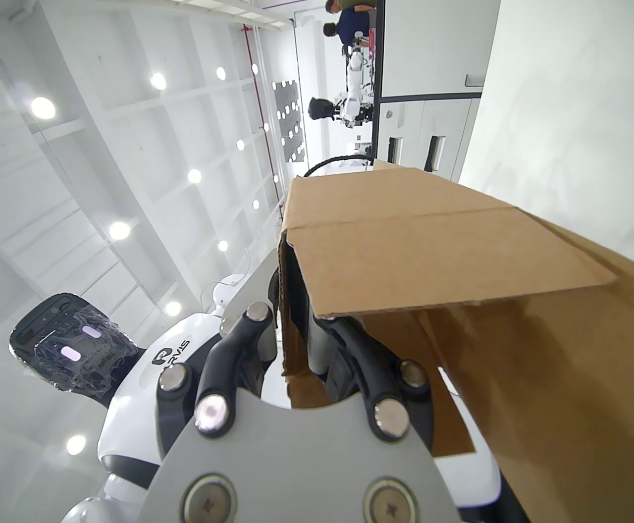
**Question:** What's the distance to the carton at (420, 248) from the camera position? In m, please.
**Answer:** 0.1 m

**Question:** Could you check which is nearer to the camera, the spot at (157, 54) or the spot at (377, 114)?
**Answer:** the spot at (377, 114)

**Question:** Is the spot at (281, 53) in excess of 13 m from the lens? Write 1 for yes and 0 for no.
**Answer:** 0

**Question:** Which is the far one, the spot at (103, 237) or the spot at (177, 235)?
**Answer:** the spot at (177, 235)

